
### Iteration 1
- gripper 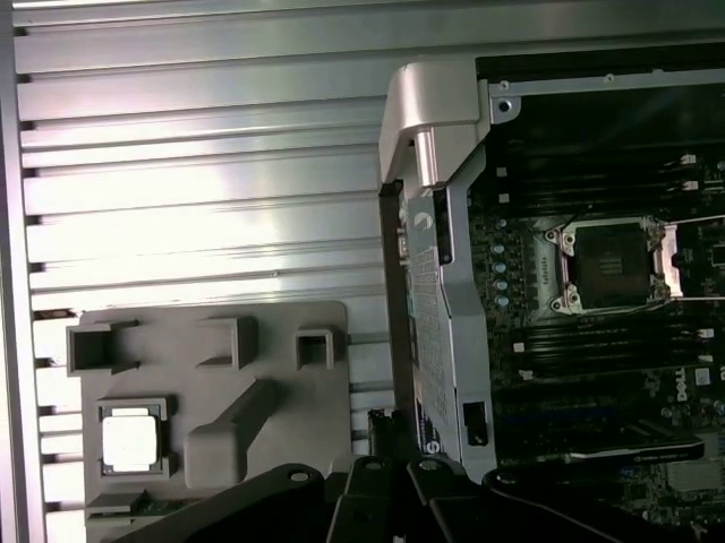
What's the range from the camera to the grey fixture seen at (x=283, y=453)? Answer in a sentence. The grey fixture seen at (x=283, y=453) has a depth from the camera of 0.364 meters.
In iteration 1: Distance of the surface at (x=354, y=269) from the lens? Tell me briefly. The depth of the surface at (x=354, y=269) is 0.372 meters.

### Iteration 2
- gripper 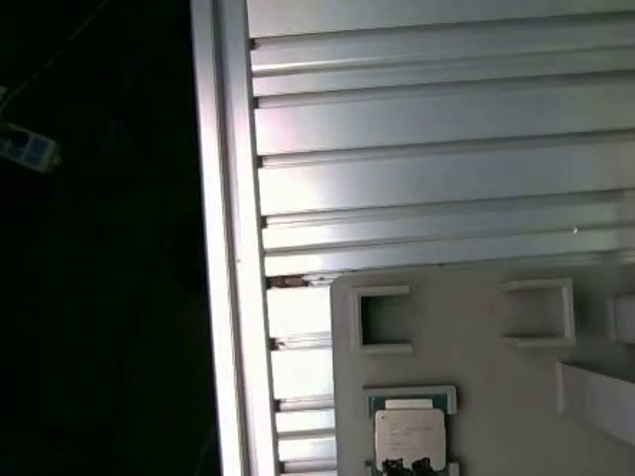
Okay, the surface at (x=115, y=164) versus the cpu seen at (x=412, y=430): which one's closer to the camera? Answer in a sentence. For the surface at (x=115, y=164) versus the cpu seen at (x=412, y=430), closer to the camera is the cpu seen at (x=412, y=430).
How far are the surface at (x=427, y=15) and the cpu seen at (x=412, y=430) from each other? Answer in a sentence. Going straight from the surface at (x=427, y=15) to the cpu seen at (x=412, y=430) covers 0.269 meters.
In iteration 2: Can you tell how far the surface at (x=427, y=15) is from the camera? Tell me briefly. The depth at the surface at (x=427, y=15) is 0.383 meters.

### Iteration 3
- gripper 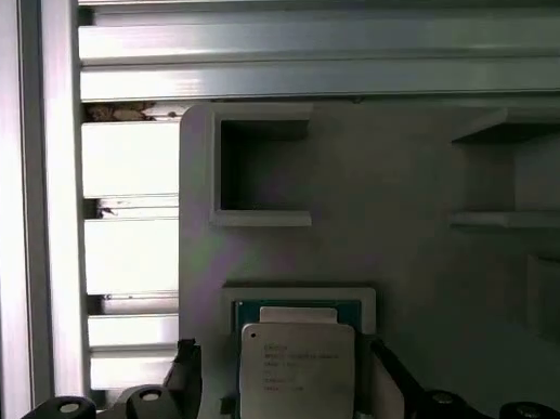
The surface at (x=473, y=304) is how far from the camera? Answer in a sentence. In this image, the depth of the surface at (x=473, y=304) is roughly 0.176 meters.
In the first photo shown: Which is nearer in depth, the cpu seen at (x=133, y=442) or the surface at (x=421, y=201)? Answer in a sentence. Of the cpu seen at (x=133, y=442) and the surface at (x=421, y=201), the lower depth value goes to the surface at (x=421, y=201).
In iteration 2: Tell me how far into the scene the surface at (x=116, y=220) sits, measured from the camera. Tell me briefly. The surface at (x=116, y=220) sits 1.226 meters from the camera.
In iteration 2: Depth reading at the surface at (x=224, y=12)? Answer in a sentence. Relative to the camera, the surface at (x=224, y=12) sits at a depth of 0.396 meters.
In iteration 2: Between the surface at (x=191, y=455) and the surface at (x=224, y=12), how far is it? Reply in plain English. Straight-line distance, the surface at (x=224, y=12) to the surface at (x=191, y=455): 0.998 meters.
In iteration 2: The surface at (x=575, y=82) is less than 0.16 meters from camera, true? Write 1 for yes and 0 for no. 0
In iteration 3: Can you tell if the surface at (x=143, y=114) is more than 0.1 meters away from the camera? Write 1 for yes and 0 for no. 1
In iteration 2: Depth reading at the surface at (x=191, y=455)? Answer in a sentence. By my estimate, the surface at (x=191, y=455) is 1.167 meters from the camera.
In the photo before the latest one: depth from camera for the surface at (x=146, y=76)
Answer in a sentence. The distance from the camera to the surface at (x=146, y=76) is 1.251 meters.
